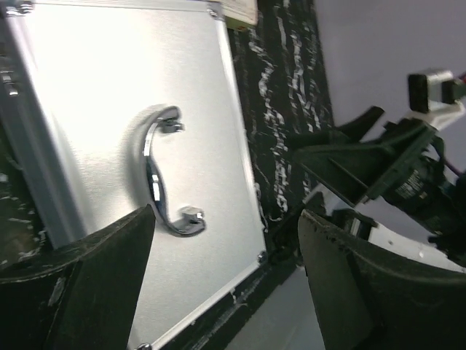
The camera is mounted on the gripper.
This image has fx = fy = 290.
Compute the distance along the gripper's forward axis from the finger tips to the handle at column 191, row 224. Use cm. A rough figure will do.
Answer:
3
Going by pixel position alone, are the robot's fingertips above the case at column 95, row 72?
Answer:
no
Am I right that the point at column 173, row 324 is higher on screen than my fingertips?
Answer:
no
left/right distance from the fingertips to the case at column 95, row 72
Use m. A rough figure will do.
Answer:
left: 0.08
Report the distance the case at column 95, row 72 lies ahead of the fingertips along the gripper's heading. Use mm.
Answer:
75
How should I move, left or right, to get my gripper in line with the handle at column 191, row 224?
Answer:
left
